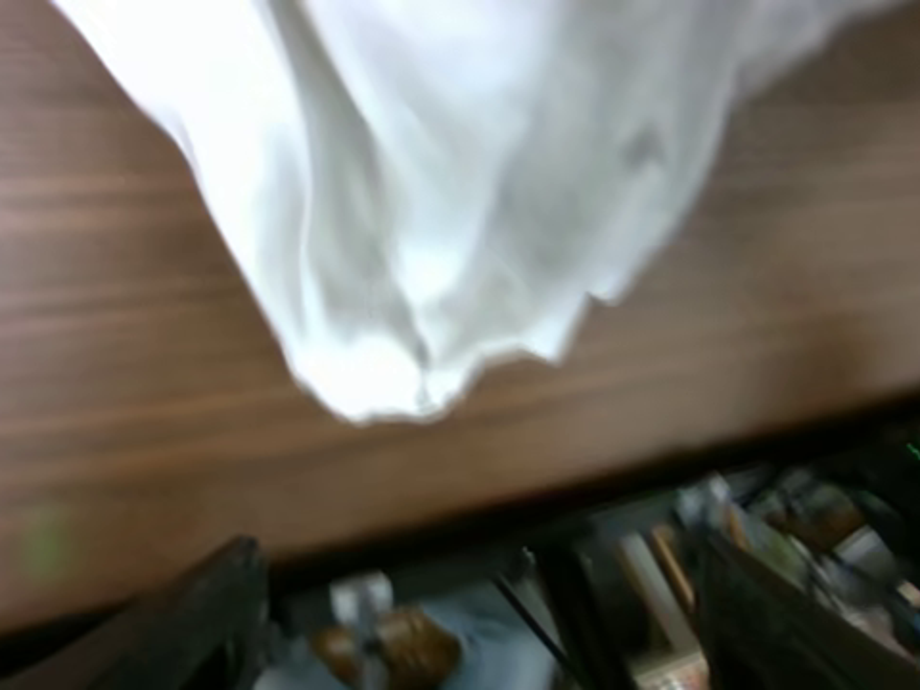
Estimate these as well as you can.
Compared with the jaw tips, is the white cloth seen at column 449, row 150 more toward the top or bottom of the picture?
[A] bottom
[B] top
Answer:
B
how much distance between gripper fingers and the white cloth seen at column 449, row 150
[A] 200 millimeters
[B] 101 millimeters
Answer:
B
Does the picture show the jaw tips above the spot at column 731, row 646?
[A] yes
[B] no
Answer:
A
